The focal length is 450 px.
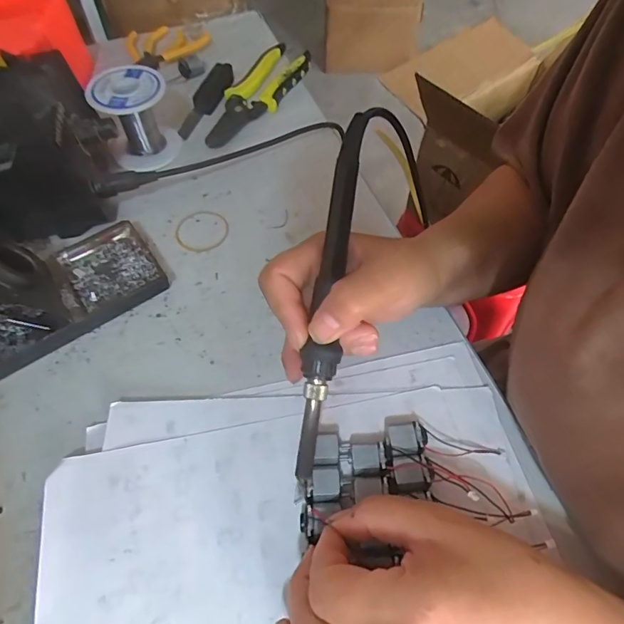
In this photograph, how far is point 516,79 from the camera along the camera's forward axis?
27.80 inches

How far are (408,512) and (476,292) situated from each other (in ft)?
0.578

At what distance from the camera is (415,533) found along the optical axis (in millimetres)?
199

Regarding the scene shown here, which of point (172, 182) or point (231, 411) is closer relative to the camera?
point (231, 411)

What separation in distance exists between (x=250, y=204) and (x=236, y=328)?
119 mm

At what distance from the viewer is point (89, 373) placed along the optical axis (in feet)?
1.021

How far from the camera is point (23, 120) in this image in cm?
31.1

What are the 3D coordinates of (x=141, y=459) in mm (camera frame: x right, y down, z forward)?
(-104, 89, 274)

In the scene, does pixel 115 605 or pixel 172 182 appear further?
pixel 172 182

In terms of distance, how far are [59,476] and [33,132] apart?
0.228 meters

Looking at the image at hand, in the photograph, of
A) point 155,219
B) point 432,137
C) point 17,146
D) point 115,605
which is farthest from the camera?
point 432,137

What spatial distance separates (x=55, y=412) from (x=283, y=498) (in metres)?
0.163

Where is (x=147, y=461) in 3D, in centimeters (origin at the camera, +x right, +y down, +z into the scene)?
(-10.0, 9.1, 27.3)

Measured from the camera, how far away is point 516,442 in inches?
11.11

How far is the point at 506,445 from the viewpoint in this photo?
27.8 cm

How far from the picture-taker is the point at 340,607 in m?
0.179

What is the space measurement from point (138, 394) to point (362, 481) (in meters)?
0.158

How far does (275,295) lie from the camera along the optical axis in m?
0.243

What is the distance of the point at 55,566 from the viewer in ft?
0.792

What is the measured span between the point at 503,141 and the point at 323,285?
22.9 centimetres

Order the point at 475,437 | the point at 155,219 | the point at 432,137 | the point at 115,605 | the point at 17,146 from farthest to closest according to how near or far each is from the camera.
the point at 432,137 → the point at 155,219 → the point at 17,146 → the point at 475,437 → the point at 115,605

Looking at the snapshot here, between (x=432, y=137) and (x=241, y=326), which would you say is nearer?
(x=241, y=326)

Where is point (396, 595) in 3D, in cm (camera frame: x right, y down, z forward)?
(3.2, 10.8, 17.2)
